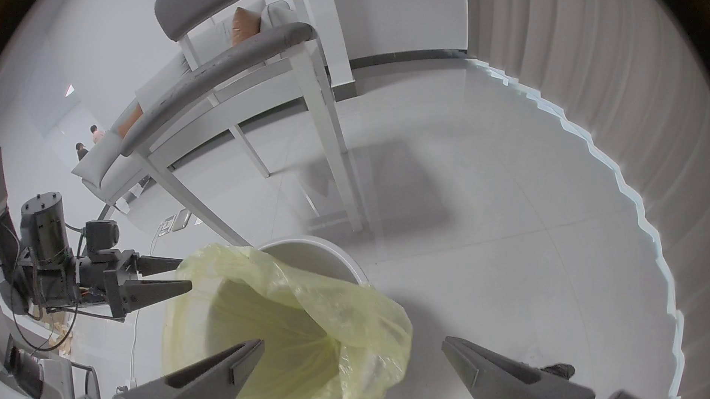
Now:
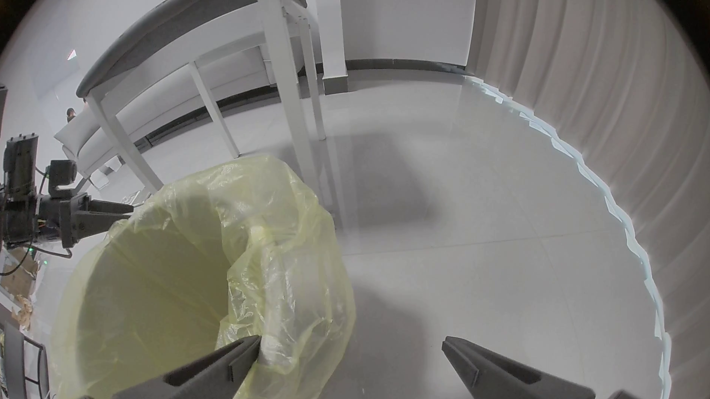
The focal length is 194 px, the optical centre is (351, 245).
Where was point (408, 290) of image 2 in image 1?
[434, 285]
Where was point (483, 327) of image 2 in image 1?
[496, 311]
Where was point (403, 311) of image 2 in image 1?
[431, 302]
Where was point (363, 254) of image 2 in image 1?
[395, 259]
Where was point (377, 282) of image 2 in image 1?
[409, 280]
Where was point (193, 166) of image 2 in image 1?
[225, 189]
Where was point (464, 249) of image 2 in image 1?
[478, 246]
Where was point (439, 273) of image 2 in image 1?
[458, 269]
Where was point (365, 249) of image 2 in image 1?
[396, 254]
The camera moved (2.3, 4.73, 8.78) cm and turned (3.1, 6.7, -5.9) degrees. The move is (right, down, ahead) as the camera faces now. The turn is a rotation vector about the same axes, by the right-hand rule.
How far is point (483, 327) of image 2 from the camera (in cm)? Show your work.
In image 1: (496, 311)
Lens distortion: too large to triangulate
Depth ~ 28.2 cm
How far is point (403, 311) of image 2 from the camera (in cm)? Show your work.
In image 1: (431, 302)
Lens distortion: small
Corrected for the turn = (431, 302) rotated by (-3.1, -6.7, 5.9) degrees = (400, 318)
Shift in y = 318 - 311 = 7 px, too small to triangulate
Depth ~ 31.2 cm
